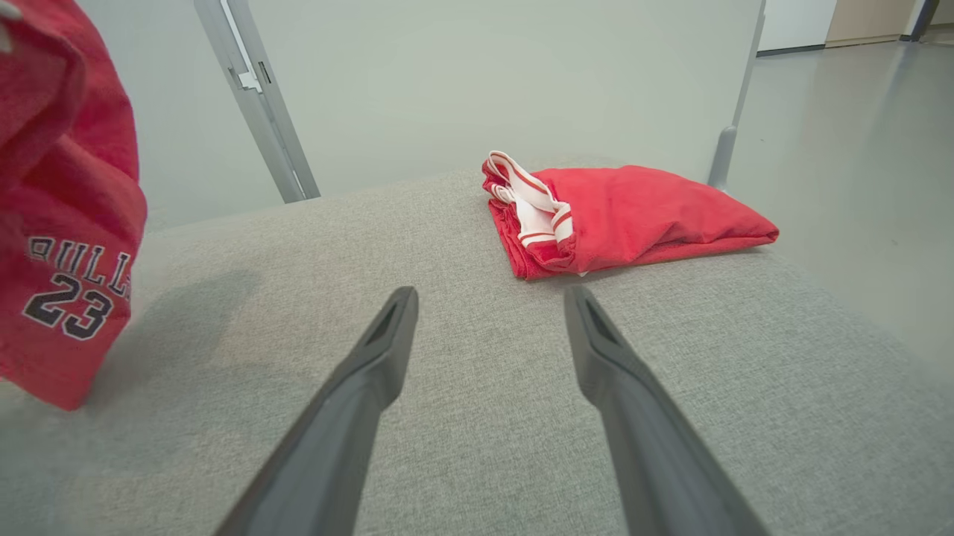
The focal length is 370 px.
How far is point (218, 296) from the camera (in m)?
0.287
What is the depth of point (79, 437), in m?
0.199
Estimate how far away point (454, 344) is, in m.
0.229
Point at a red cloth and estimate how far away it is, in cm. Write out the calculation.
Pixel: (584, 220)
Edge pixels: (492, 213), (769, 242)
Apparent size = sqrt((769 - 492)^2 + (242 - 213)^2) = 279 px
True size: about 22.6 cm
Depth = focal length * true size / apparent size = 370 * 22.6 / 279 = 30.0 cm
